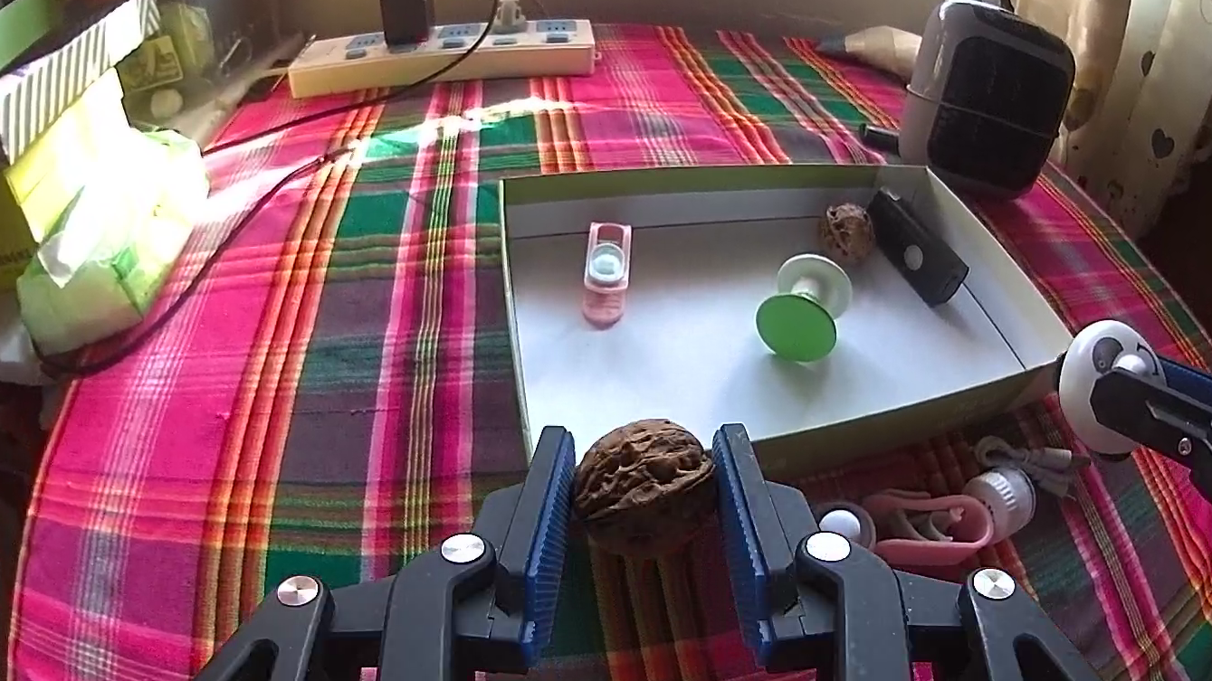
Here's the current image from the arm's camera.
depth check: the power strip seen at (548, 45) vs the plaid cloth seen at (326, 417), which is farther That's the power strip.
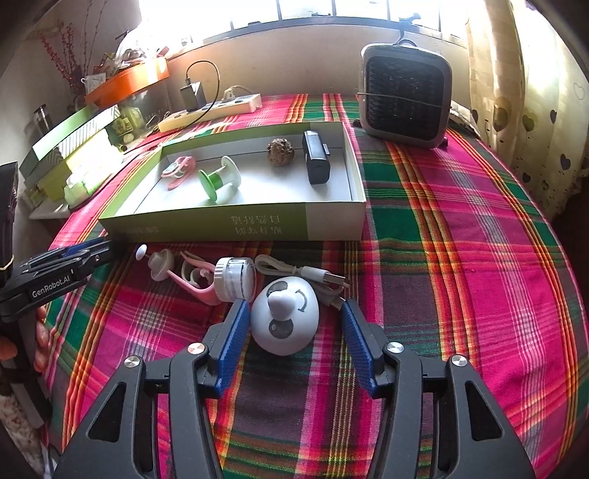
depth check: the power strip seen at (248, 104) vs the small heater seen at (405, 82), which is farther That's the power strip.
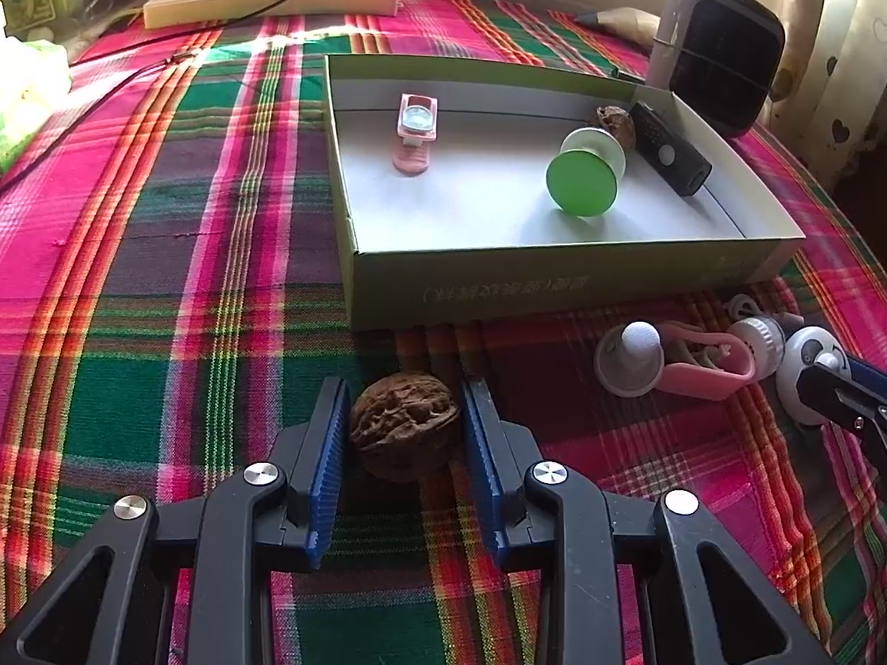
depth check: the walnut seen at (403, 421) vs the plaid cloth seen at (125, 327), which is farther That's the plaid cloth.
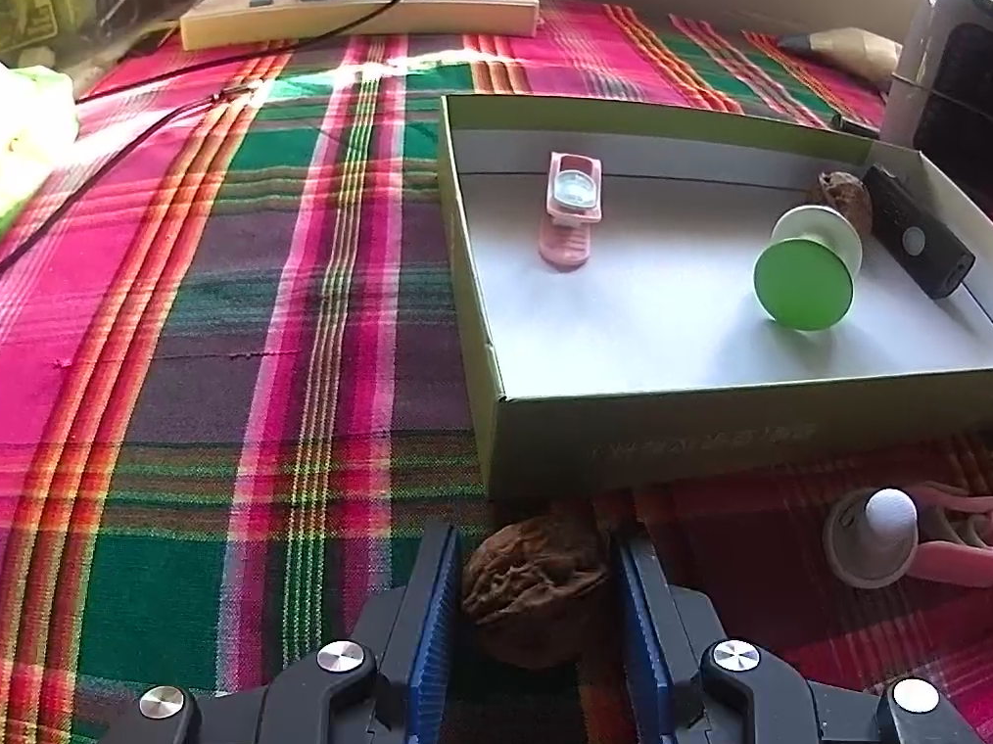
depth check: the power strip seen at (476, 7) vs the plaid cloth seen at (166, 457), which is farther That's the power strip.
